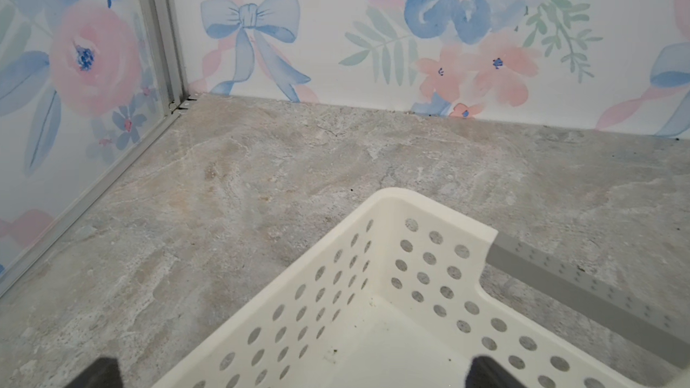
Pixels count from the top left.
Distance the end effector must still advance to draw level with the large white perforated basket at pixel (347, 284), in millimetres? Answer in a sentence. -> The remaining forward travel before the fingers are even with the large white perforated basket at pixel (347, 284) is 106 millimetres.
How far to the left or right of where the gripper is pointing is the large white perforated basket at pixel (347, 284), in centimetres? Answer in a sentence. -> To line the gripper up with the large white perforated basket at pixel (347, 284), it needs to move 3.2 centimetres to the right.
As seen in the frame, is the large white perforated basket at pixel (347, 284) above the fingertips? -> Yes.
